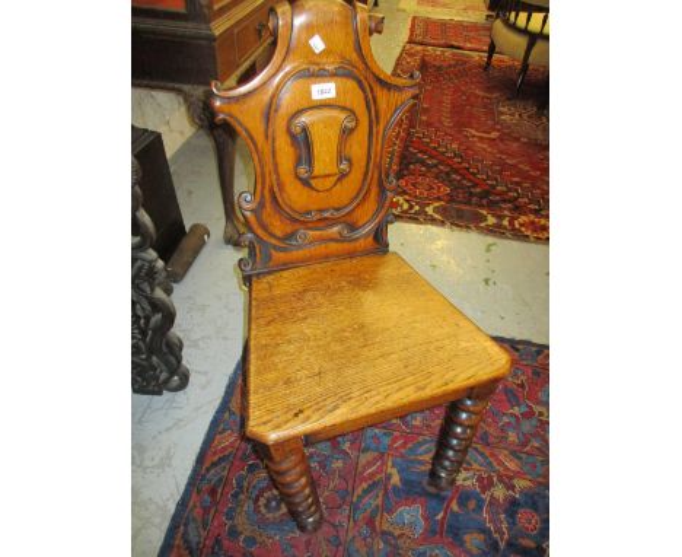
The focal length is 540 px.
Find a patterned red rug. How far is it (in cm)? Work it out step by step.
Position in the image: (474, 146)
Endpoints: (445, 48), (502, 235)
Span in the image = sqrt((502 - 445)^2 + (235 - 48)^2) = 195 px
Actual span ≈ 82.0 cm
Distance from the camera = focal length * actual span / span in the image = 540 * 82.0 / 195 = 227.1 cm
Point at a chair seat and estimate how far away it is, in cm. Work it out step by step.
Position in the image: (354, 347)
Endpoints: (249, 359), (485, 336)
Span in the image = sqrt((485 - 249)^2 + (359 - 336)^2) = 237 px
Actual span ≈ 39.0 cm
Distance from the camera = focal length * actual span / span in the image = 540 * 39.0 / 237 = 88.9 cm
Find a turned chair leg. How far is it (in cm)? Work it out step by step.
Position in the image: (458, 436)
Endpoints: (434, 486), (481, 387)
Span in the image = sqrt((481 - 434)^2 + (486 - 387)^2) = 110 px
Actual span ≈ 20.1 cm
Distance from the camera = focal length * actual span / span in the image = 540 * 20.1 / 110 = 98.7 cm
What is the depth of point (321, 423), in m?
0.790
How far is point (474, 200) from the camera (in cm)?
194.6
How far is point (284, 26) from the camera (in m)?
0.836
